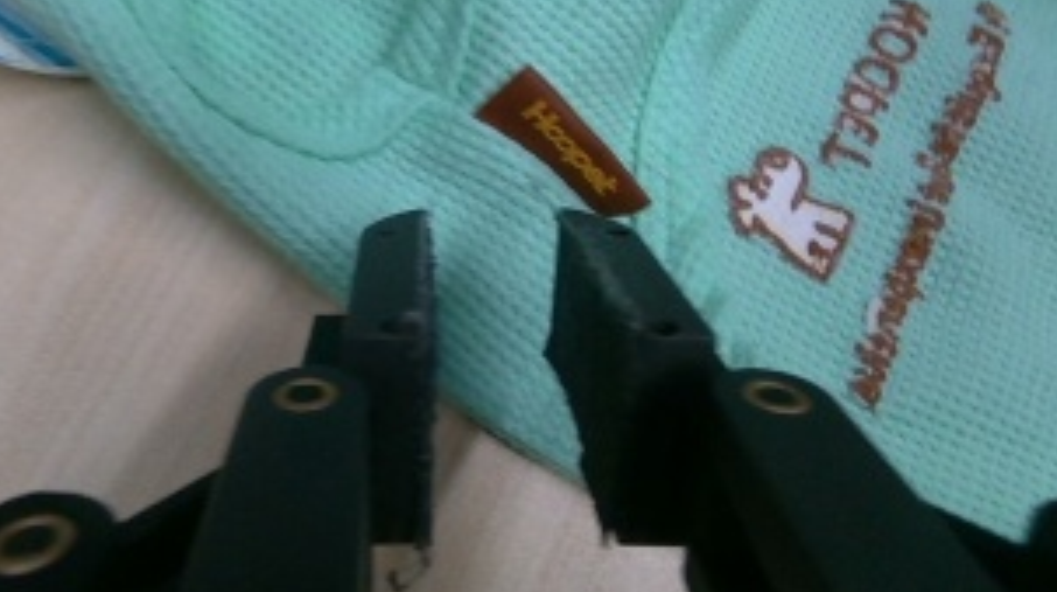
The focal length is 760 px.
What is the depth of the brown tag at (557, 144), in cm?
10.9
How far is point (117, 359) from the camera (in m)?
0.119
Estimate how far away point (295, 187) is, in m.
0.108
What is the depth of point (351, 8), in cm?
12.8
